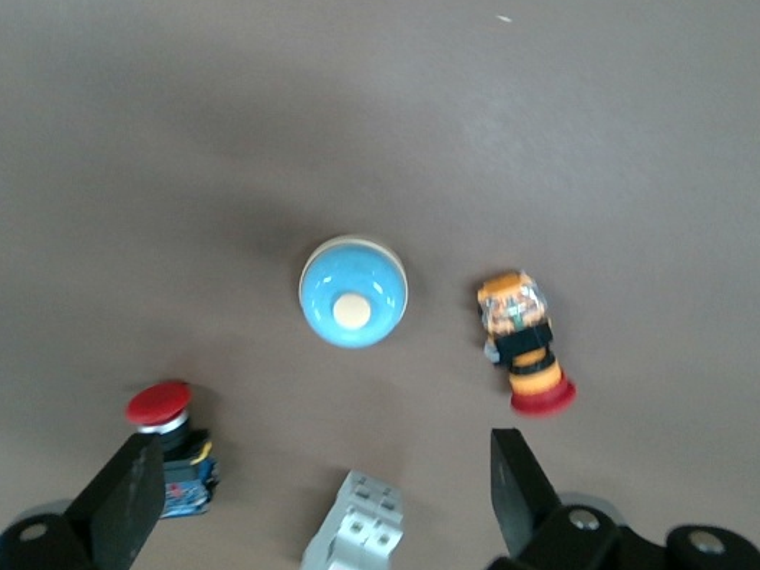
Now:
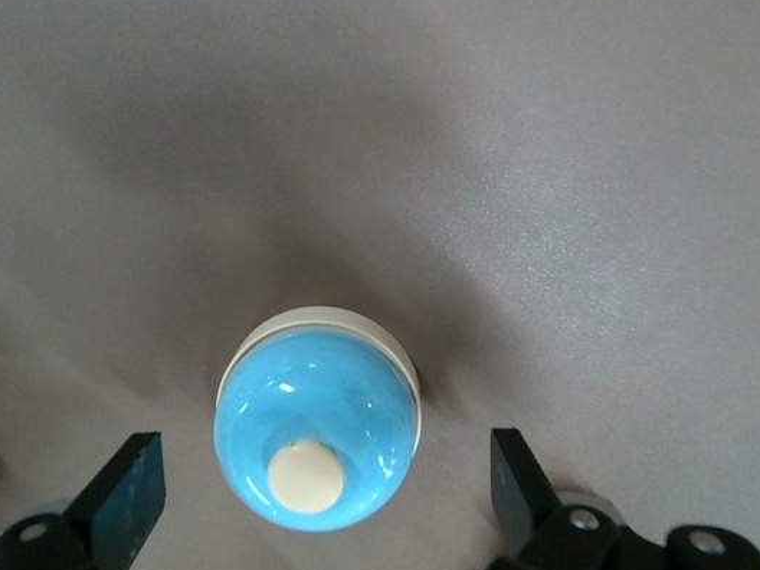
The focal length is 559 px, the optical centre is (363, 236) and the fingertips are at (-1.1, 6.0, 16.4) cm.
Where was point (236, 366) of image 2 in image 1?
[306, 274]
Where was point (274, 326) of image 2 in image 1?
[321, 248]
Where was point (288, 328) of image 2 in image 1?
[329, 248]
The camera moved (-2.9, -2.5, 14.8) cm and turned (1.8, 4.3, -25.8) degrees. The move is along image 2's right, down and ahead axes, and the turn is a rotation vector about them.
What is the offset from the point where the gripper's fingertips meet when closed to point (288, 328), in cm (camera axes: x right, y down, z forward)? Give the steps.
Match in image 1: (329, 248)
Lens distortion: small
Without the rotation = (329, 248) rotated by (-1.8, -4.3, 25.8) degrees = (282, 240)
Parallax in y = 240 − 328 = -88 px
Pixels from centre = 240 − 236 = 4 px
Depth = (focal length × move down − pixels from centre × move ahead) / parallax = (559 × (-2.5) − 4 × 14.8) / (-88) = (-1397.5 − 59.2) / (-88) = -1456.7 / (-88) = 16.6 cm
Right of the camera = (x − centre x) × depth / focal length = (288 − 363) × 16.6 / 559 = -2.2 cm
Down from the camera = (y − centre y) × depth / focal length = (328 − 236) × 16.6 / 559 = 2.7 cm
Offset = (right, down, depth) − fingertips = (-2.2, 2.7, 16.6) − (-1.1, 6.0, 16.4) = (-1.1, -3.3, 0.2) cm
Would the fingertips close on that exact spot? no
